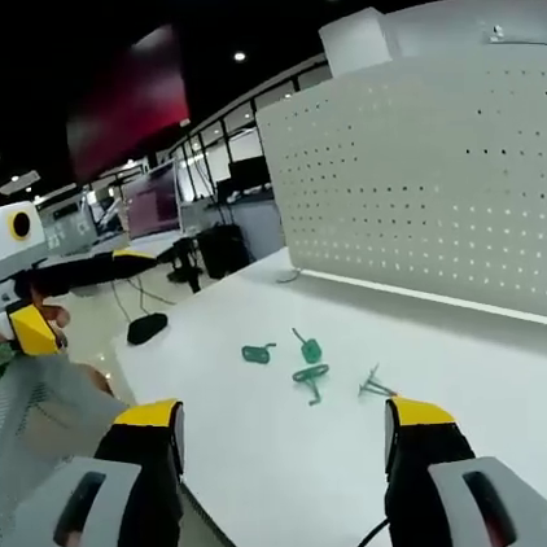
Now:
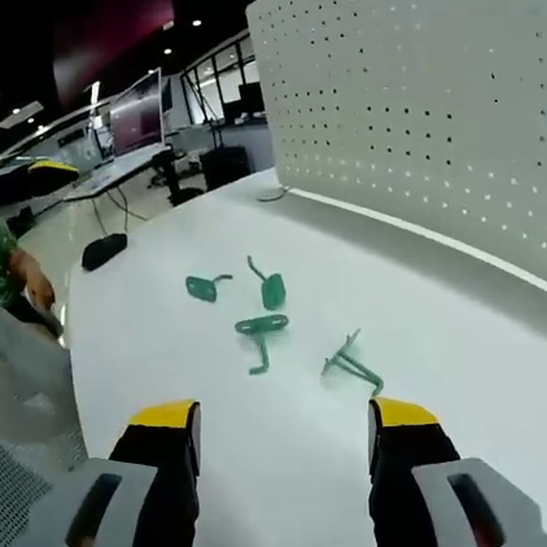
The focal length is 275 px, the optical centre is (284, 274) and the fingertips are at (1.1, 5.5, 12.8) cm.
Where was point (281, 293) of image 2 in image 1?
[318, 351]
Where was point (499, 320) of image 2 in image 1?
[493, 349]
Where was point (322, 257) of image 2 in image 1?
[341, 323]
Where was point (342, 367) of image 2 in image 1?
[372, 391]
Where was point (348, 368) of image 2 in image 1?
[375, 391]
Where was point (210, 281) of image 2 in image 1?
[263, 348]
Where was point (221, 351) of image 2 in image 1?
[281, 397]
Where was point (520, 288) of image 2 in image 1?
[506, 323]
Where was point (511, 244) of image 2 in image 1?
[493, 292]
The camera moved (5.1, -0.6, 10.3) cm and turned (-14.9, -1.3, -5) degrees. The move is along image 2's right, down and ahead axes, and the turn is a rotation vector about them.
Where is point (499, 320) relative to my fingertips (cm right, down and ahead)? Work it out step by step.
Match in image 1: (493, 349)
Lens distortion: too large to triangulate
Depth by eye ≈ 18.9 cm
Right of the camera ≈ 19.5 cm
Down from the camera ≈ 4.2 cm
Offset = (right, down, depth) - fingertips = (19.5, 4.2, 18.9) - (1.1, 5.5, 12.8) = (18.4, -1.3, 6.1) cm
Is that point where the fingertips would close? no
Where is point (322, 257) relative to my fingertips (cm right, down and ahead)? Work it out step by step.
Match in image 1: (341, 323)
Lens distortion: too large to triangulate
Depth by eye ≈ 31.2 cm
Right of the camera = (x - centre x) * depth / focal length = (322 - 284) * 31.2 / 275 = 4.3 cm
Down from the camera = (y - centre y) * depth / focal length = (257 - 274) * 31.2 / 275 = -1.9 cm
Offset = (right, down, depth) - fingertips = (4.3, -1.9, 31.2) - (1.1, 5.5, 12.8) = (3.2, -7.4, 18.4) cm
Is that point where the fingertips would close? no
